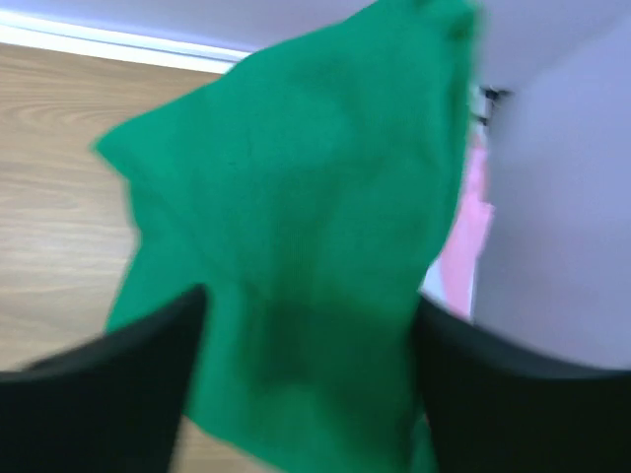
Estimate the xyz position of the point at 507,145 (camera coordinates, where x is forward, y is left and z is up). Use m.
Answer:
(0.387, -0.190, 0.094)

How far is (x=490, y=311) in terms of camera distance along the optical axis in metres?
0.38

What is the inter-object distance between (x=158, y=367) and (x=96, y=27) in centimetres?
37.5

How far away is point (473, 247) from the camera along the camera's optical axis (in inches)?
12.47

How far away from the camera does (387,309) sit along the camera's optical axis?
129mm

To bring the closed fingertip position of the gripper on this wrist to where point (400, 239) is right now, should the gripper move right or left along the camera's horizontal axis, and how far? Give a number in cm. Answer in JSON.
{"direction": "right", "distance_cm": 3.4}

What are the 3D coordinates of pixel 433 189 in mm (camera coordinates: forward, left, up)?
(131, -39, 17)

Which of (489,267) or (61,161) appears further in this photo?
(489,267)

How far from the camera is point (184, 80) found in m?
0.36

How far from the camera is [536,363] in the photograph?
71mm

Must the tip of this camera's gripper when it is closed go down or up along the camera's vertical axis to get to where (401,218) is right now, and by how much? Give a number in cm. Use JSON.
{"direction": "up", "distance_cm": 2.7}

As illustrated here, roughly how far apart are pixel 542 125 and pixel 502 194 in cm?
7.4

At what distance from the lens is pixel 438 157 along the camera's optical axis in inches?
5.15

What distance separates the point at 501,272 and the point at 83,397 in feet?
1.21

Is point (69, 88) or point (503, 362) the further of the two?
point (69, 88)

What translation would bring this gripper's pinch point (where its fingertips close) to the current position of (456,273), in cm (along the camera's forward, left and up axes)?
(15.1, -11.4, -0.7)

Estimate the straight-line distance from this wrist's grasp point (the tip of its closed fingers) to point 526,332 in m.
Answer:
0.26

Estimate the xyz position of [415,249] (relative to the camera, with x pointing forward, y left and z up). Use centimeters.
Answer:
(13.0, -3.3, -0.4)

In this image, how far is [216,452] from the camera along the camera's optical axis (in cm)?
35.1

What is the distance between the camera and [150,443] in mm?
96

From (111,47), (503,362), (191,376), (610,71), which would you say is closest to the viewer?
(503,362)

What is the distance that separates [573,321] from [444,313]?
227mm

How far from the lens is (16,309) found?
340 mm

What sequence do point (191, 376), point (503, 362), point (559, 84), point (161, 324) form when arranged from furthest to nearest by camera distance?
point (559, 84)
point (191, 376)
point (161, 324)
point (503, 362)

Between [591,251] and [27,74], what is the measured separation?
48.9 centimetres

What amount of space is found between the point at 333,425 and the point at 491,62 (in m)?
0.34
